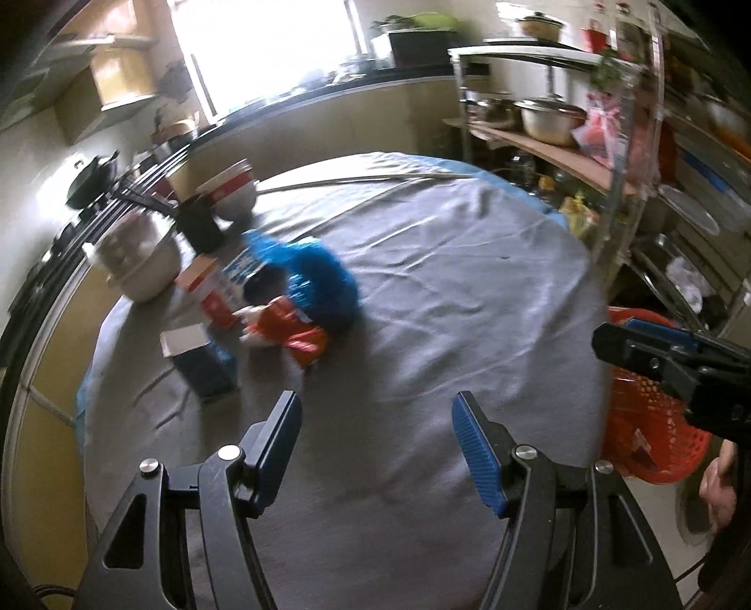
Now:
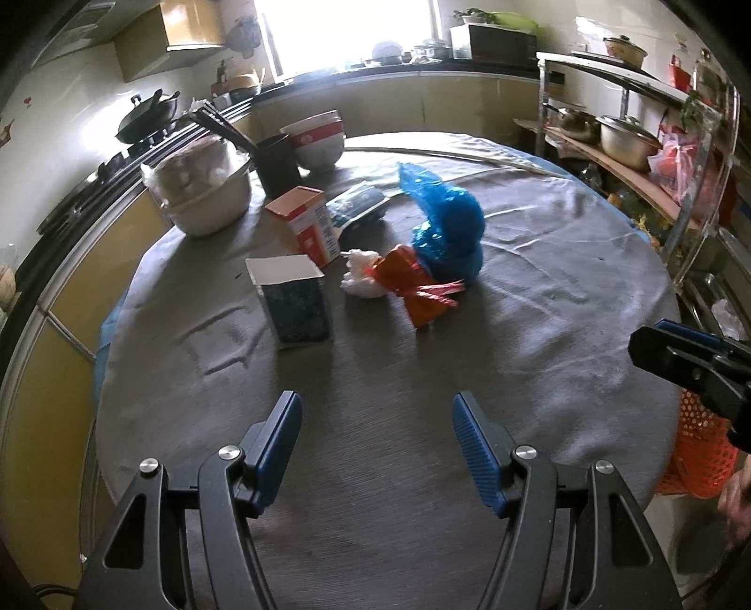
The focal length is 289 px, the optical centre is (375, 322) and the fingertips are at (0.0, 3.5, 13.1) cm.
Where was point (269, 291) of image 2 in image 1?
[177, 360]
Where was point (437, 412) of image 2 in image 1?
[322, 443]
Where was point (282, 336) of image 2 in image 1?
[200, 392]
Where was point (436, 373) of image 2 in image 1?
[321, 409]
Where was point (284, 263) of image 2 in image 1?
[185, 333]
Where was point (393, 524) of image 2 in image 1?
[292, 541]
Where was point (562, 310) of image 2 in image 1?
[449, 326]
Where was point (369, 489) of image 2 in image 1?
[271, 512]
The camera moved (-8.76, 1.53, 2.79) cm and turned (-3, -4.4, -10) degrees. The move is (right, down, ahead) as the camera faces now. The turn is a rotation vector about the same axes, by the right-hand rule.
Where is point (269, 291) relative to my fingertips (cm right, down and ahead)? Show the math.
Same point in image 1: (177, 360)
Lens distortion: too large to triangulate
Depth ≈ 20.4 cm
Right of the camera ≈ -7.8 cm
Down from the camera ≈ -2.3 cm
From the fingertips = (right, down, depth) - fingertips = (-7.8, -2.3, 20.4) - (0.0, 3.5, 13.1) = (-7.8, -5.8, 7.3) cm
Between the fingers? no
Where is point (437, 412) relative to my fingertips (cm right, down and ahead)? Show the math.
Same point in image 1: (322, 443)
Lens distortion: too large to triangulate
Depth ≈ 19.7 cm
Right of the camera ≈ 4.5 cm
Down from the camera ≈ 6.5 cm
From the fingertips = (right, down, depth) - fingertips = (4.5, 6.5, 19.7) - (0.0, 3.5, 13.1) = (4.5, 3.0, 6.6) cm
Between the fingers? no
